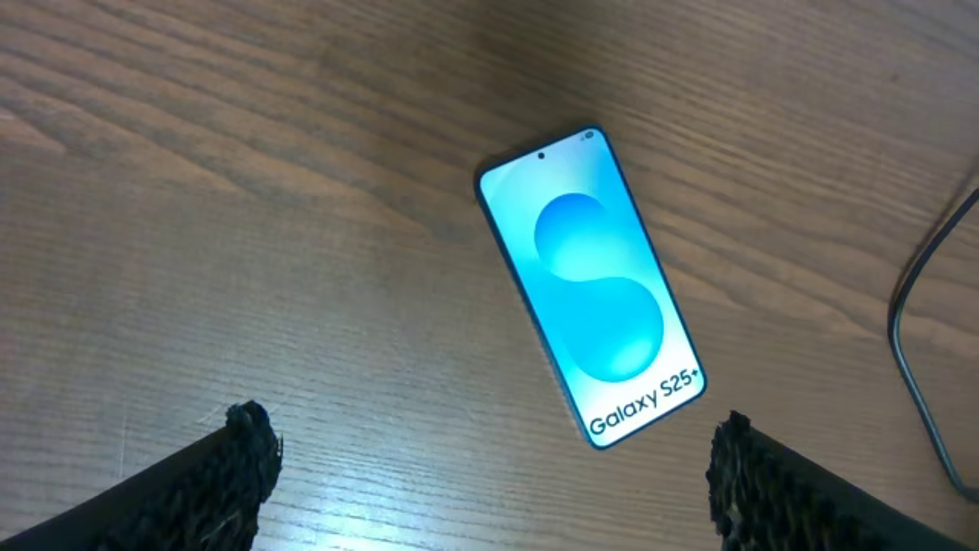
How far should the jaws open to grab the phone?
Maybe 73 mm.
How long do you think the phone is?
I make the phone about 157 mm.
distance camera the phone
It's about 253 mm away.
